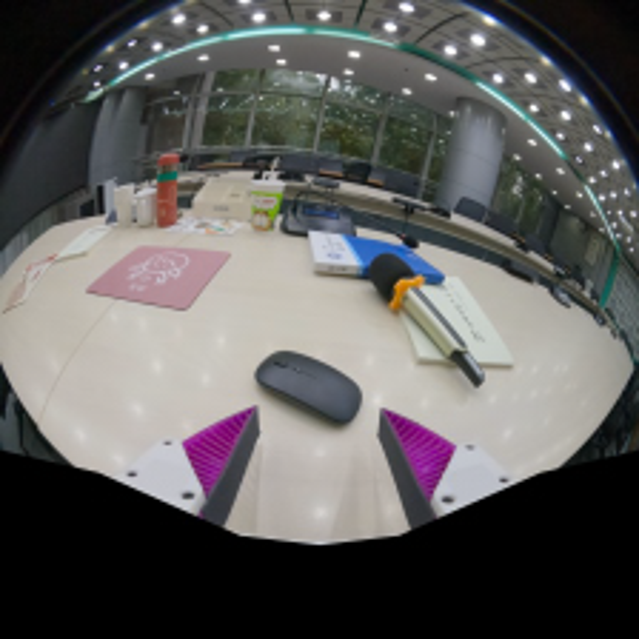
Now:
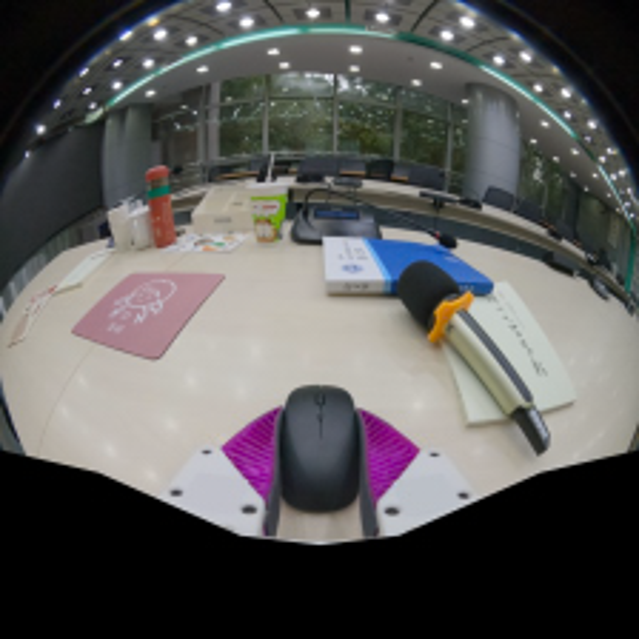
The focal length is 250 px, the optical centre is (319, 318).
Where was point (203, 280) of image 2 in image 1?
[213, 256]
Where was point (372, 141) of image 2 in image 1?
[352, 142]
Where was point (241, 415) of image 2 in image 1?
[262, 344]
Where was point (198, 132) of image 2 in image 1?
[185, 119]
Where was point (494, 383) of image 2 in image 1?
[437, 335]
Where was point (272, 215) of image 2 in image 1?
[270, 208]
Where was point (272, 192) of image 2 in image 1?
[271, 189]
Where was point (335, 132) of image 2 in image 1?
[317, 131]
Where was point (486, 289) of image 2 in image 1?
[438, 279]
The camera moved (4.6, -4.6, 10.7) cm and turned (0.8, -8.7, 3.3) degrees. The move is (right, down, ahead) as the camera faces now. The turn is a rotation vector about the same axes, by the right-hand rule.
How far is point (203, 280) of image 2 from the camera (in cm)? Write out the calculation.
Match in image 1: (213, 256)
Lens distortion: too large to triangulate
Estimated depth ≈ 39.0 cm
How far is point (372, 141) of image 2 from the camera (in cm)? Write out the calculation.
Match in image 1: (352, 142)
Lens distortion: too large to triangulate
Estimated depth ≈ 412.0 cm
